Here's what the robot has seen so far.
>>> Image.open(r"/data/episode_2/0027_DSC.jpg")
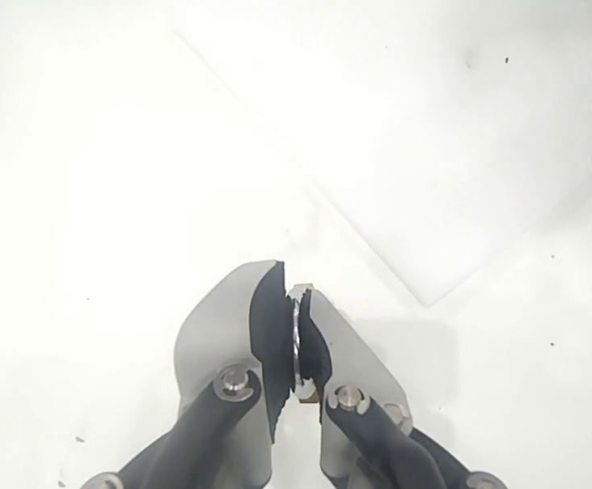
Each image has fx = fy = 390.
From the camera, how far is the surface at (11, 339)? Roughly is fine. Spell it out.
Twenty centimetres.
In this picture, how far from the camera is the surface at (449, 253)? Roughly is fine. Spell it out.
Seventeen centimetres.
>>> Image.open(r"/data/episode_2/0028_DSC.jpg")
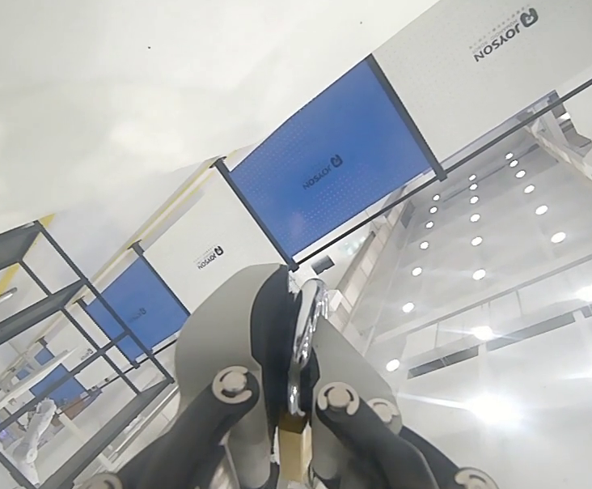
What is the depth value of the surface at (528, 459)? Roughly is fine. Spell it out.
Three hundred sixty-eight centimetres.
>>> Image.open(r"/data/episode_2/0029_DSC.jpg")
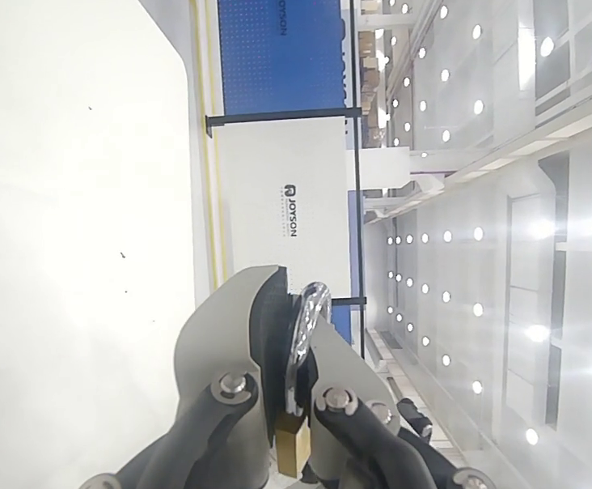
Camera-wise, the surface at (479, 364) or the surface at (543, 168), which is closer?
The surface at (543, 168).
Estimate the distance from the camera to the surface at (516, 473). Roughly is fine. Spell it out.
Four hundred ninety-six centimetres.
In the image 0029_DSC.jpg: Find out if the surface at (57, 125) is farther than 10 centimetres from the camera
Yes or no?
Yes.
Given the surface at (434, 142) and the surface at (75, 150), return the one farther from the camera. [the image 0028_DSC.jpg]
The surface at (434, 142).
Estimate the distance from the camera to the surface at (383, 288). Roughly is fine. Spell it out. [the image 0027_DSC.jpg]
Seventeen centimetres.
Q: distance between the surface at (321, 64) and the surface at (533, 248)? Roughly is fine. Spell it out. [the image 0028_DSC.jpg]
Six hundred seventy-three centimetres.
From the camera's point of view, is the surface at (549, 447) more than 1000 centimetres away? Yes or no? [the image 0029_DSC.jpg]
No.
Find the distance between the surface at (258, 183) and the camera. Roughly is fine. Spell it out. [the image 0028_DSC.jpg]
Three hundred forty-one centimetres.
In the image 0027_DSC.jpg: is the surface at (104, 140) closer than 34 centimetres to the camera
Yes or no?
Yes.
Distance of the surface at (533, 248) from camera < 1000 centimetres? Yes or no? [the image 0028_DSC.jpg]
Yes.
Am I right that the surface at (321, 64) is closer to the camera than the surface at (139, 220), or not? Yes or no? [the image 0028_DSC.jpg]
Yes.
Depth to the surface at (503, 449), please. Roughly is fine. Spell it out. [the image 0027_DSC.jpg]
Fifteen centimetres.
